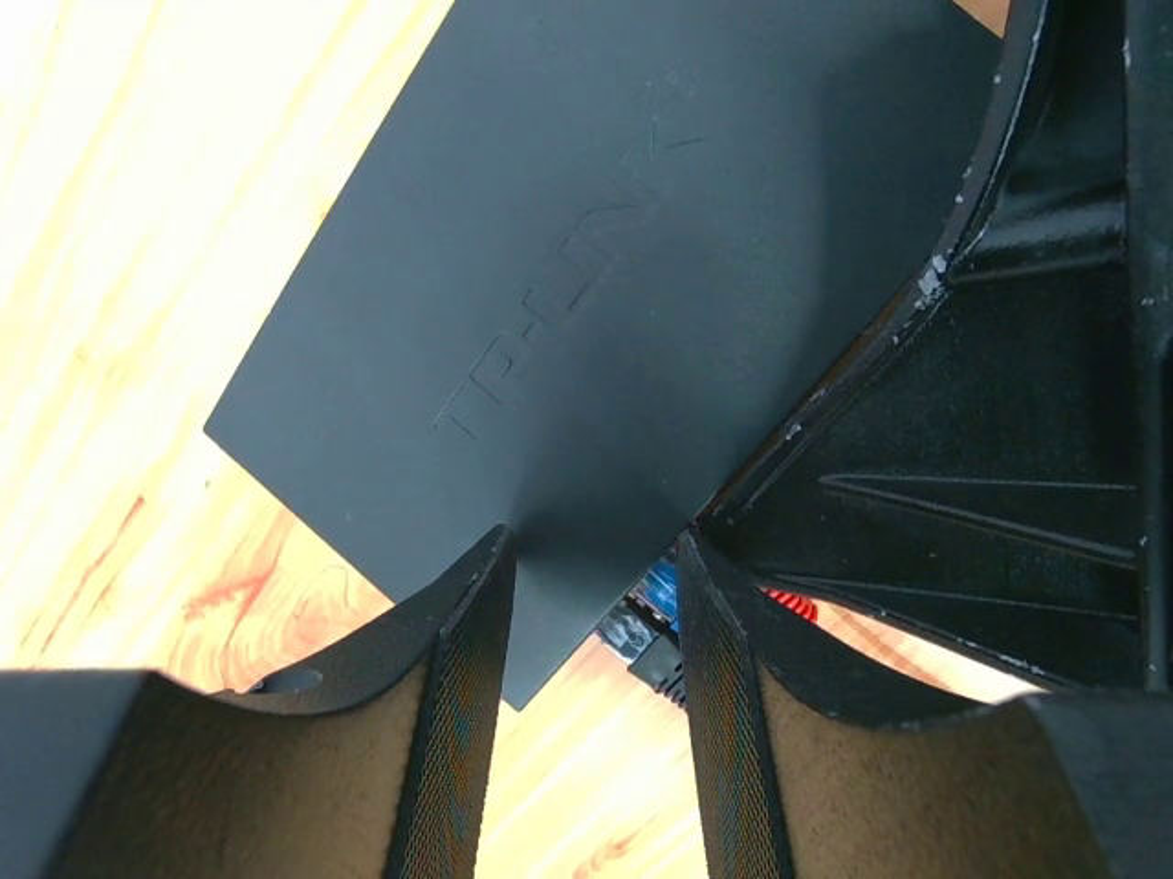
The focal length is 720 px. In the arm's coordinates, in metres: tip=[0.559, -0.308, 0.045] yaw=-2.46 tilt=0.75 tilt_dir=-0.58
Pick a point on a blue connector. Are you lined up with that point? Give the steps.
Blue connector: at (658, 586)
Going straight down, the gripper lands at: (593, 542)
Offset right in the picture ≈ 0.013 m
Offset up in the picture ≈ -0.011 m
Picture right, in the arm's axes = (cos(yaw), sin(yaw)) = (cos(-2.46), sin(-2.46)) = (-0.777, -0.630)
Picture up, in the arm's axes = (-sin(yaw), cos(yaw)) = (0.630, -0.777)
Move = offset right · picture right + offset up · picture up = 0.013 · (-0.777, -0.630) + (-0.011) · (0.630, -0.777) = (-0.017, 0.000) m
Goal = tip + move = (0.559, -0.308) + (-0.017, 0.000) = (0.542, -0.308) m
Length of the move = √((-0.017)² + 0.000²) = 0.017 m
Lined up (within 0.02 m)? 0.017 < 0.02, so yes
